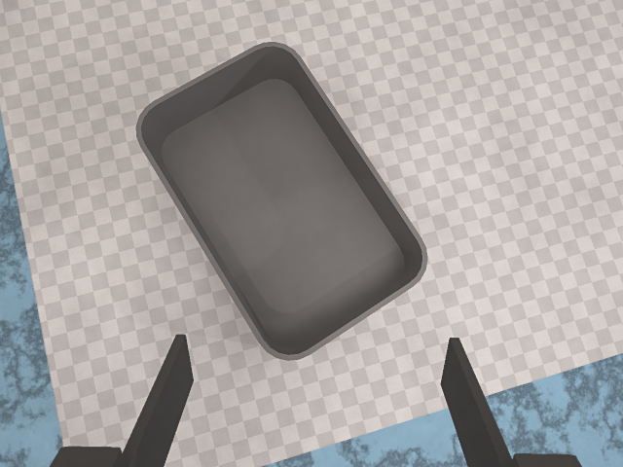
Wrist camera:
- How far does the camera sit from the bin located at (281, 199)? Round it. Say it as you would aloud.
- fifteen inches
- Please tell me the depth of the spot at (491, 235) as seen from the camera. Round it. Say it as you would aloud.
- sixteen inches
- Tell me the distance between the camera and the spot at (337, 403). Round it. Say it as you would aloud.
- fourteen inches
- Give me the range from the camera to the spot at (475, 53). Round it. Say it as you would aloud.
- seventeen inches
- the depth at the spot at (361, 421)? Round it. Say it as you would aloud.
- fourteen inches
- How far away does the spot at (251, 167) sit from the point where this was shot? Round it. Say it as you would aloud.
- fifteen inches
